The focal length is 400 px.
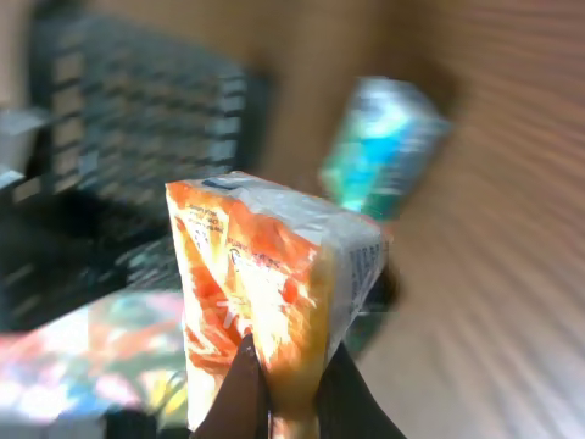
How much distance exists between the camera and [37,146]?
251 millimetres

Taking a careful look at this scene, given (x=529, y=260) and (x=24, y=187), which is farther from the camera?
(x=24, y=187)

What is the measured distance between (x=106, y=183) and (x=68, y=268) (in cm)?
28.3

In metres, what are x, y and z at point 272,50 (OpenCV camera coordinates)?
(-0.029, -0.243, 0.566)

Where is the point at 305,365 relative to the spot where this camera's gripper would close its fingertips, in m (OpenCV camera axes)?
(0.006, -0.008, -0.023)

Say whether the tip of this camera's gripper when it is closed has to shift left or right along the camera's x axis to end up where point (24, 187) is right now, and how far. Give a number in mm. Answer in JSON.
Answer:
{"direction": "left", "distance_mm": 177}

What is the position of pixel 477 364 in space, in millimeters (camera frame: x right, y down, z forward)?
(82, 64, 177)

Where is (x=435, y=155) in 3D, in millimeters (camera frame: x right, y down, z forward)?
(78, -35, 218)

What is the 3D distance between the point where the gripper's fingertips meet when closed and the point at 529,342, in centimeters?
11.4

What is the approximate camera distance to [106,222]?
319mm

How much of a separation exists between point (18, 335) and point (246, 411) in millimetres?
227

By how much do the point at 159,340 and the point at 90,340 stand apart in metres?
0.19

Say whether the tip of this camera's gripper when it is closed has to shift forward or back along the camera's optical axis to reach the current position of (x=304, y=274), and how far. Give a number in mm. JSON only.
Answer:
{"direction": "back", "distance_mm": 26}

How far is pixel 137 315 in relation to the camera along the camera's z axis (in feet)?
3.69

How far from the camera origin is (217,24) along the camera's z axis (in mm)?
791

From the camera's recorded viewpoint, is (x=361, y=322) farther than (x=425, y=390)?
Yes

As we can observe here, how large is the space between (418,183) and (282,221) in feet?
0.56

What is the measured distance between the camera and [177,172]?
510 millimetres

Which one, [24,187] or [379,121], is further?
[24,187]

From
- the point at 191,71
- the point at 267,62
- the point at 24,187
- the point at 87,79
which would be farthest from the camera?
the point at 267,62

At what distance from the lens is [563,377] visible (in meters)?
0.14

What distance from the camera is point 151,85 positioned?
1.482 feet

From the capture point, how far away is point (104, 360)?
118.4 centimetres

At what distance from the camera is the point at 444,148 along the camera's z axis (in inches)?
8.37

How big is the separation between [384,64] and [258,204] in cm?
23.3

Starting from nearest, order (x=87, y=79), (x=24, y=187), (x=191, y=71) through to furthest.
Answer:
(x=24, y=187) → (x=87, y=79) → (x=191, y=71)

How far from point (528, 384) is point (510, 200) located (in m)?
0.07
